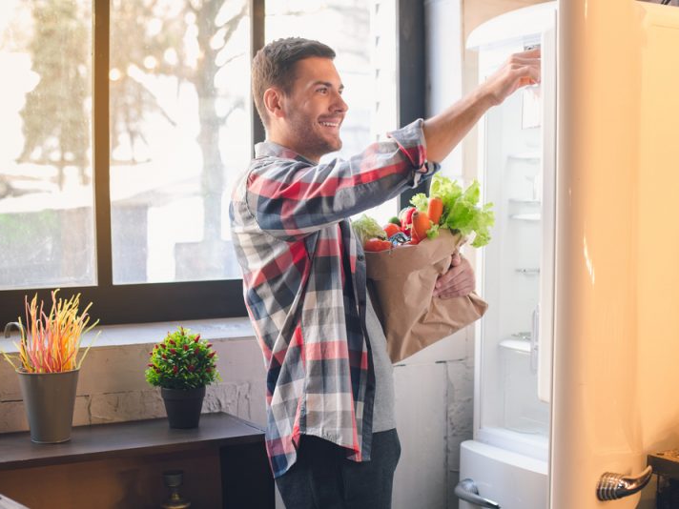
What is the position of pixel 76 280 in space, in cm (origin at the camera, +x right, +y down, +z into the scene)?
(-82, 8, 264)

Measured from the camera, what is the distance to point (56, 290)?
2395 millimetres

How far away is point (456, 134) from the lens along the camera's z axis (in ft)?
5.40

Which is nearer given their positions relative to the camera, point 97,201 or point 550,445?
point 550,445

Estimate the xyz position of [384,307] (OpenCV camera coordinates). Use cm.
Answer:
(10, 12, 191)

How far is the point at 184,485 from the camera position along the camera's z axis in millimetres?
2459

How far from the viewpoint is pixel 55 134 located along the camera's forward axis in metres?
2.59

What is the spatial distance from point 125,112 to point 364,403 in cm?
140

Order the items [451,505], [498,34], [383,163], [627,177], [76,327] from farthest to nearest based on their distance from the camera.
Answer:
[451,505]
[498,34]
[76,327]
[383,163]
[627,177]

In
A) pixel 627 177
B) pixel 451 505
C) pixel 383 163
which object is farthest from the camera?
pixel 451 505

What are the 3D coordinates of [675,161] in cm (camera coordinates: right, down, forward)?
(57, -16, 143)

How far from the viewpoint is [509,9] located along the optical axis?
10.4 feet

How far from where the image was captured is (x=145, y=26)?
2.74 metres

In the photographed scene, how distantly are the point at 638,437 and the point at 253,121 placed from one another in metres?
1.85

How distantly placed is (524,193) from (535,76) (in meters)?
1.26

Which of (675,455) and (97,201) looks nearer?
(675,455)

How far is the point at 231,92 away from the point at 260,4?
12.7 inches

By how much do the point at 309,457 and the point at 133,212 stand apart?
1.27 meters

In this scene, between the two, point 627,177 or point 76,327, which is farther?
point 76,327

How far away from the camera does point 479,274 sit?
2.84m

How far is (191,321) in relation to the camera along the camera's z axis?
2.82 m

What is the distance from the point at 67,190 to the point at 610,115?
1827 mm

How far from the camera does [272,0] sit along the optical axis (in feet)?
9.77
